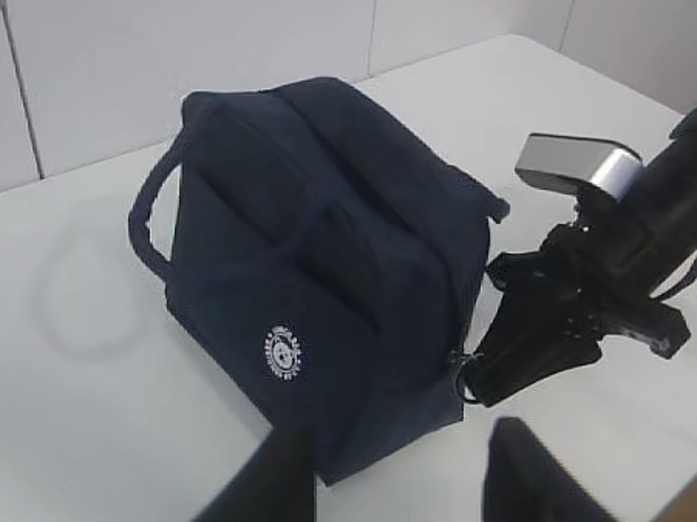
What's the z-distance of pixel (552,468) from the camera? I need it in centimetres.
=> 9.8 cm
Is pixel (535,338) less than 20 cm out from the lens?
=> no
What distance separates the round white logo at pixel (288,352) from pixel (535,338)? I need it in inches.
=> 5.9 in
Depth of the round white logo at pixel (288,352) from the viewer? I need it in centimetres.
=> 47.0 cm
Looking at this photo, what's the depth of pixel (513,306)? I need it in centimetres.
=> 43.8 cm
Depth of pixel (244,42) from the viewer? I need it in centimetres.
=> 77.6 cm
